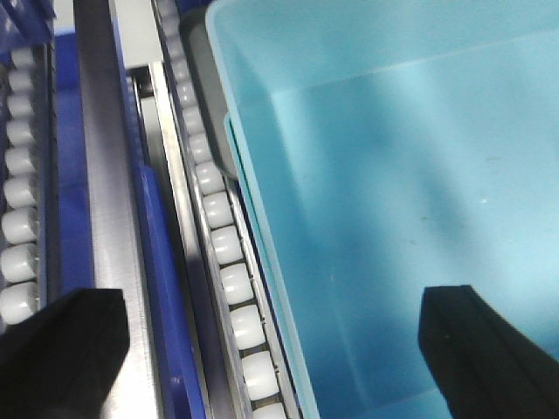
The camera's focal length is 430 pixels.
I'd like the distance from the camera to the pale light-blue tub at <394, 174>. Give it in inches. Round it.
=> 12 inches.
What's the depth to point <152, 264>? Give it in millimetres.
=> 327 millimetres.
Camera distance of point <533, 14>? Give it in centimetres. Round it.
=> 30 centimetres.
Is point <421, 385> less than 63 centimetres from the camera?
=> Yes.
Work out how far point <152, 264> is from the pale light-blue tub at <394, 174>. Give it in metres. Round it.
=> 0.19 metres.
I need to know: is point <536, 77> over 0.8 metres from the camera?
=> No.
